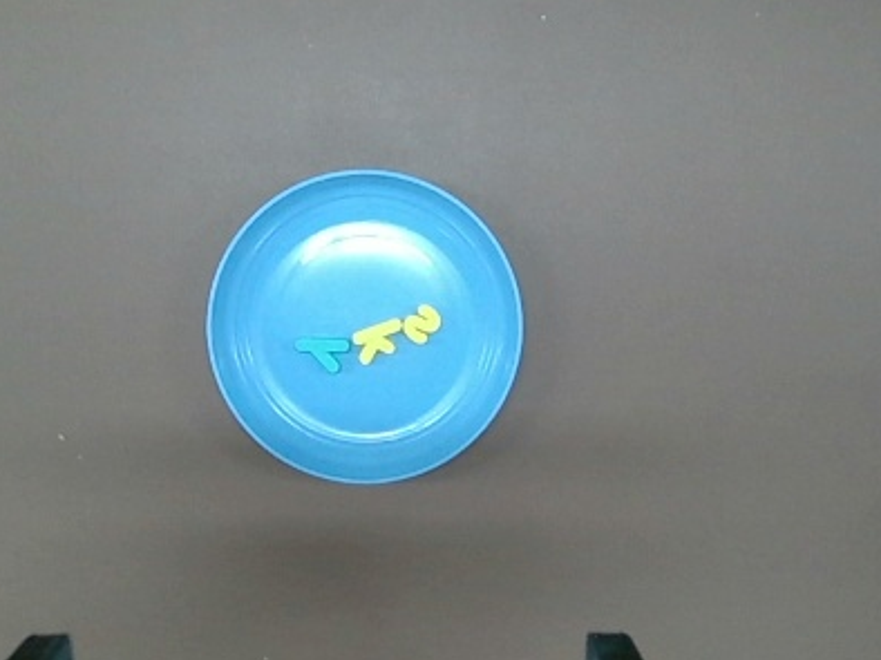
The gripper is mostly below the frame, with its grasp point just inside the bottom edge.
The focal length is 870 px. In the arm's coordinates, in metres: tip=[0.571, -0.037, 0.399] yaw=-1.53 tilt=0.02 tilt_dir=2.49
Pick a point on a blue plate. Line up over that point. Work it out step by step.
Blue plate: at (363, 316)
Where the gripper would land: (380, 356)
Error right in the picture ≈ -0.010 m
Error up in the picture ≈ 0.026 m
Picture right, in the arm's axes = (cos(yaw), sin(yaw)) = (cos(-1.53), sin(-1.53)) = (0.041, -0.999)
Picture up, in the arm's axes = (-sin(yaw), cos(yaw)) = (0.999, 0.041)
Move = error right × picture right + error up × picture up = -0.010 × (0.041, -0.999) + 0.026 × (0.999, 0.041) = (0.026, 0.011) m
New position = tip + move = (0.571, -0.037) + (0.026, 0.011) = (0.597, -0.026) m
Distance to move = √(0.026² + 0.011²) = 0.028 m
Lined up already (within 0.02 m)? 0.028 ≥ 0.02, so no
